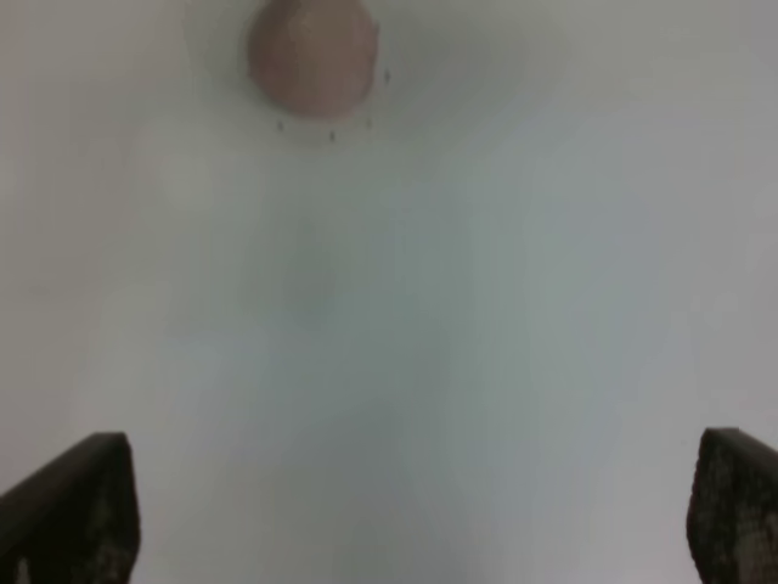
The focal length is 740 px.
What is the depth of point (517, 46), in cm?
41.4
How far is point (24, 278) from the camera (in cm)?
37.8
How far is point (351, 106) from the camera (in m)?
0.399
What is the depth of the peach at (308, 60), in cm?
38.1
